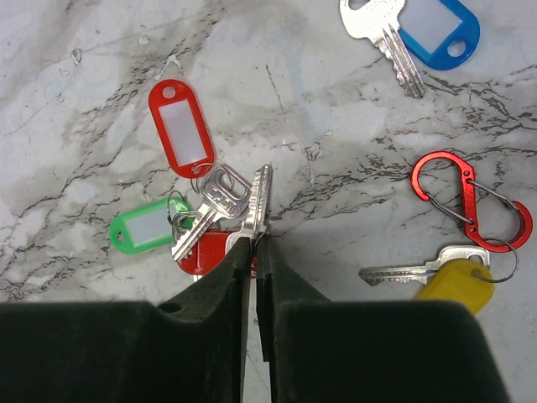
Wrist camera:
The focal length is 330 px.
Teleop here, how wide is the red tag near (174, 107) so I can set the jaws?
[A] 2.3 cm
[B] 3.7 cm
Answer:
[A] 2.3 cm
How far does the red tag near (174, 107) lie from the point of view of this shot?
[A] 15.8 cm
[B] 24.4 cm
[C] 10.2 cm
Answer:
[A] 15.8 cm
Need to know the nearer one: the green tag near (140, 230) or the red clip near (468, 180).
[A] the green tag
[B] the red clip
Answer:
[B] the red clip
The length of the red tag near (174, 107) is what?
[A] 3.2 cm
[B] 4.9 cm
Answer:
[B] 4.9 cm
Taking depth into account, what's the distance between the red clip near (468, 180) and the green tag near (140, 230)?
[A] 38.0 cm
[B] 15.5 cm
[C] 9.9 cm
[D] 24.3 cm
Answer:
[B] 15.5 cm
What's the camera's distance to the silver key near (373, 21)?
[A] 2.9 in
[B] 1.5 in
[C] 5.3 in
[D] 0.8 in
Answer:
[C] 5.3 in
